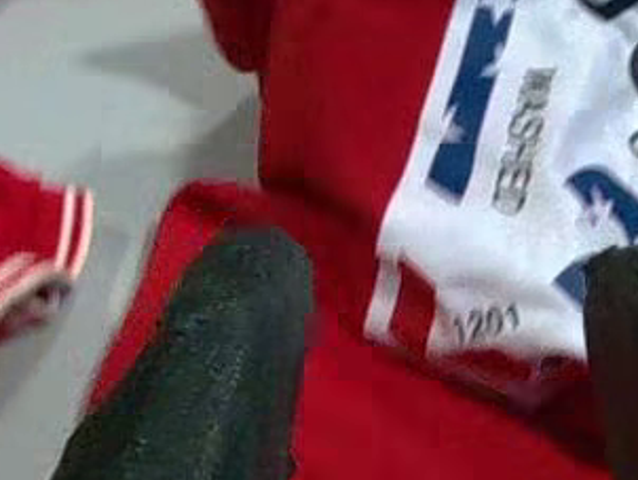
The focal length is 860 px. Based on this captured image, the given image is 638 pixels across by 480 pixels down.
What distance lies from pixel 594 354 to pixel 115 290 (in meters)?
0.185

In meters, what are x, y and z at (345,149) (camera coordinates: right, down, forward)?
(0.007, -0.023, 0.221)

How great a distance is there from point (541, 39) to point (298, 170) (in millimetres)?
72

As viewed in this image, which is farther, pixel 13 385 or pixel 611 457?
pixel 13 385

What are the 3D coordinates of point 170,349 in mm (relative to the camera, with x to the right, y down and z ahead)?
(-12, 9, 71)

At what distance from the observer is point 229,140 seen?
32.7 centimetres

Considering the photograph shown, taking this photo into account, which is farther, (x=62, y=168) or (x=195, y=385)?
(x=62, y=168)

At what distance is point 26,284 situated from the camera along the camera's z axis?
0.234 meters

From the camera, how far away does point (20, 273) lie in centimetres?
23.7

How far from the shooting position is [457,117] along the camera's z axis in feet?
0.700

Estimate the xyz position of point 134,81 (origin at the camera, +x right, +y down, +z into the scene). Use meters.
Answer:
(-0.077, -0.066, 0.360)

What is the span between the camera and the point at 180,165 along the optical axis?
311 mm

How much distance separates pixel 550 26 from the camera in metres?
0.207

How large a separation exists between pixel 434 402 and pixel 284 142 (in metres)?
0.080

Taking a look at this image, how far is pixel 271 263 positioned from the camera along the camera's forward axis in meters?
0.085

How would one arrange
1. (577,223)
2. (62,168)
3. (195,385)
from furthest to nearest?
1. (62,168)
2. (577,223)
3. (195,385)

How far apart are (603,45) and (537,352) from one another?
7.8 cm

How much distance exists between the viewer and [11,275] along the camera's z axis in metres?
0.235

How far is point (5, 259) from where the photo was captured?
24.2 centimetres

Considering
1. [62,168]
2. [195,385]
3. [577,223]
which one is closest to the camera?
[195,385]

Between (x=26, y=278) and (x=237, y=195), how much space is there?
62 millimetres

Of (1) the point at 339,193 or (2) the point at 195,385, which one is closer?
(2) the point at 195,385

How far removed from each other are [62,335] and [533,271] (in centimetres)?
13.0
